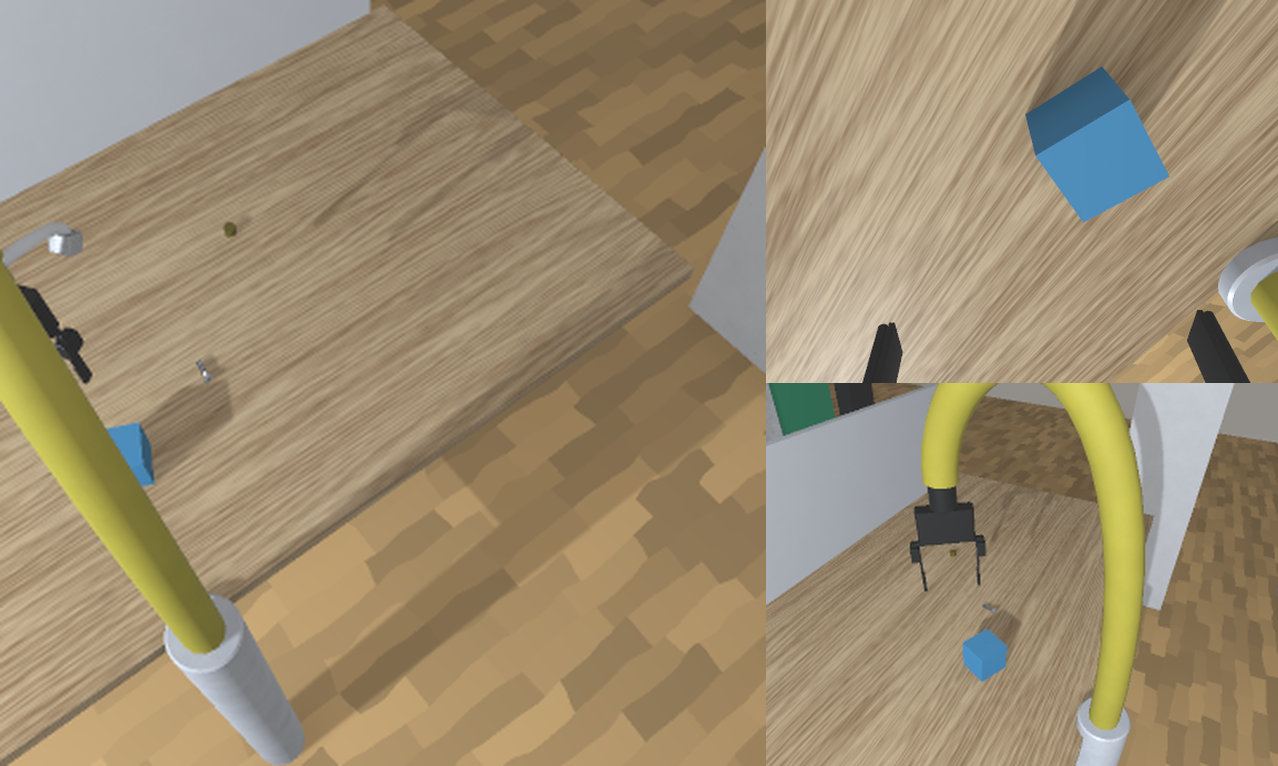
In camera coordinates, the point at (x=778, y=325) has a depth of 372 millimeters.
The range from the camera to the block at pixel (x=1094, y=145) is 232 millimeters.
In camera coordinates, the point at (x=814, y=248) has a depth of 327 millimeters.
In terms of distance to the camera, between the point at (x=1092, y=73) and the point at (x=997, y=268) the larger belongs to the point at (x=997, y=268).
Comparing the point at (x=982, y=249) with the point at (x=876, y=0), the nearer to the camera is the point at (x=876, y=0).
